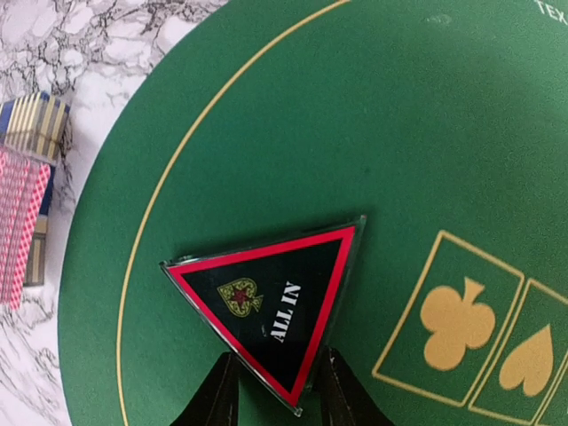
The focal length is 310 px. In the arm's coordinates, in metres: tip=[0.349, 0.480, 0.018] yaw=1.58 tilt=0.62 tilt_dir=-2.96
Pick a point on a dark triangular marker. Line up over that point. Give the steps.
Dark triangular marker: pixel (267, 297)
Spot straight below the gripper: (280, 365)
Error right in the picture ≈ -0.003 m
Error up in the picture ≈ 0.025 m
Picture right, in the arm's axes = (cos(yaw), sin(yaw)) = (cos(1.58), sin(1.58)) = (-0.009, 1.000)
Picture up, in the arm's axes = (-sin(yaw), cos(yaw)) = (-1.000, -0.009)
Move = error right * picture right + error up * picture up = -0.003 * (-0.009, 1.000) + 0.025 * (-1.000, -0.009) = (-0.025, -0.003) m
New position = tip + move = (0.349, 0.480) + (-0.025, -0.003) = (0.324, 0.477) m
Length of the move = sqrt((-0.025)^2 + (-0.003)^2) = 0.025 m
Lined up already (within 0.02 m)? 0.025 >= 0.02, so no
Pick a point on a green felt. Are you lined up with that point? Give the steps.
Green felt: pixel (406, 113)
Spot straight below the gripper: (280, 365)
Error right in the picture ≈ 0.049 m
Error up in the picture ≈ 0.088 m
Picture right, in the arm's axes = (cos(yaw), sin(yaw)) = (cos(1.58), sin(1.58)) = (-0.009, 1.000)
Picture up, in the arm's axes = (-sin(yaw), cos(yaw)) = (-1.000, -0.009)
Move = error right * picture right + error up * picture up = 0.049 * (-0.009, 1.000) + 0.088 * (-1.000, -0.009) = (-0.088, 0.048) m
New position = tip + move = (0.349, 0.480) + (-0.088, 0.048) = (0.261, 0.528) m
Length of the move = sqrt((-0.088)^2 + 0.048^2) = 0.100 m
Lined up (within 0.02 m)? 0.100 >= 0.02, so no
